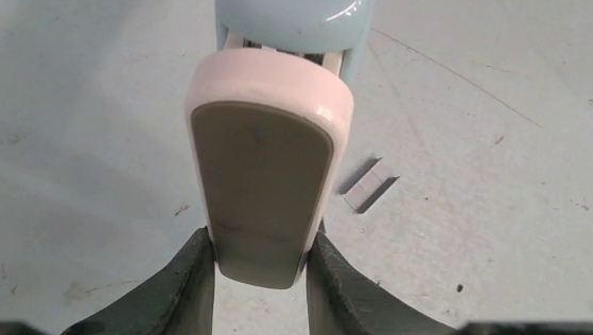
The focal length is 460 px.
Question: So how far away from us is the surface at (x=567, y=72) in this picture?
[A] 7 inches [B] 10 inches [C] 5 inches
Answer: B

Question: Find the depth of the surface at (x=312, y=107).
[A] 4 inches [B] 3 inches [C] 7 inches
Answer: B

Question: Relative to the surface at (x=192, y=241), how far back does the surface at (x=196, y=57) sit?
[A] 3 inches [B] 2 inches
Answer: A

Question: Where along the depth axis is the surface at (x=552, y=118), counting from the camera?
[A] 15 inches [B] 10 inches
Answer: B

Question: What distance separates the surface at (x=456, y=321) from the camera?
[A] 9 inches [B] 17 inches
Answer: A

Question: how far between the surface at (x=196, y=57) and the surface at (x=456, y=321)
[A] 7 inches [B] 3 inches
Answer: A

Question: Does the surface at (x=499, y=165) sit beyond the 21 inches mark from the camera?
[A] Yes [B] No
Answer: B

